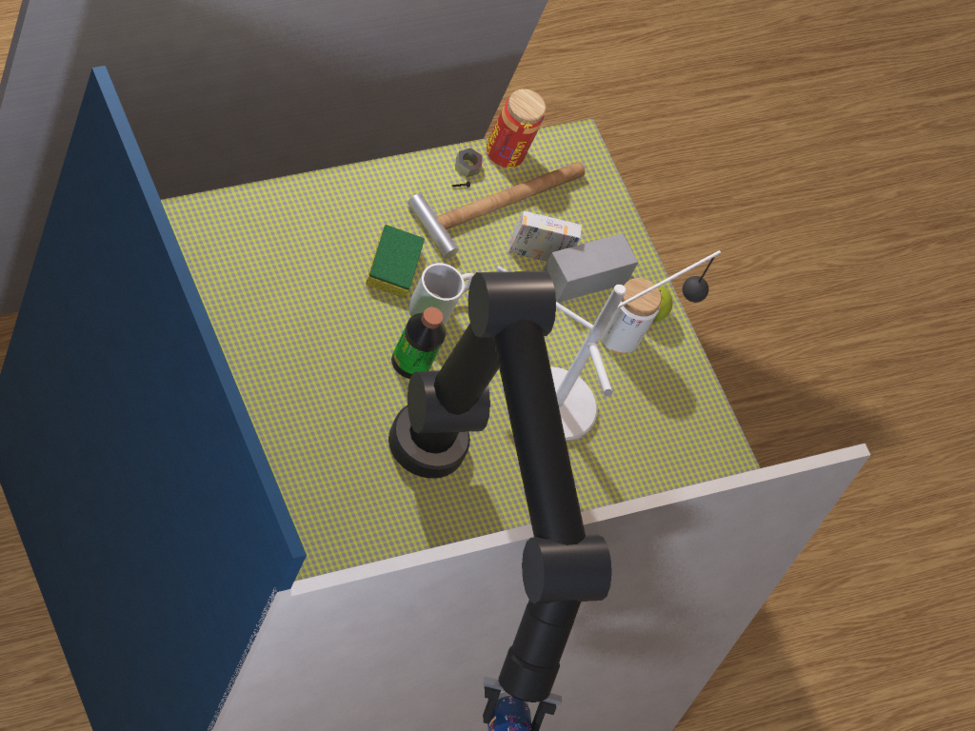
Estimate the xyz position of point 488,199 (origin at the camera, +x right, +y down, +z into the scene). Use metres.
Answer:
(0.002, -0.260, 5.495)

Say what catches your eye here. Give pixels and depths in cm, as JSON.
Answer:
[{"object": "jar", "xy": [632, 317], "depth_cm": 535.1}, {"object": "nut", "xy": [470, 157], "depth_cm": 555.0}]

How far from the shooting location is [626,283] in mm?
5358

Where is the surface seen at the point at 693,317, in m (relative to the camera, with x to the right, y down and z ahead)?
(0.374, -0.087, 6.355)

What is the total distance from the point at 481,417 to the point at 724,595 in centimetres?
53.8

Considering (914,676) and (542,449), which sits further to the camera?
(914,676)

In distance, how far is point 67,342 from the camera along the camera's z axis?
5.33 metres

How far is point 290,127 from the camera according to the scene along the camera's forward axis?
578.8cm

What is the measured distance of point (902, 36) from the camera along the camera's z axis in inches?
269.71

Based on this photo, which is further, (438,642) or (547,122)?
(547,122)

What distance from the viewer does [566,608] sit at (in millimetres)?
4814

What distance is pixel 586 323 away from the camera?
16.964ft

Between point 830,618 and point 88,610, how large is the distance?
1.36 meters

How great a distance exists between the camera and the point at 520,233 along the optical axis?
5438 millimetres

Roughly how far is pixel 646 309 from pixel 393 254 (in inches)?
15.64

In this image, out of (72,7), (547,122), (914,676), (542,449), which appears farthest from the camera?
(547,122)

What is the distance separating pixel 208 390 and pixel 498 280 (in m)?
0.43

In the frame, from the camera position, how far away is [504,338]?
4841 millimetres
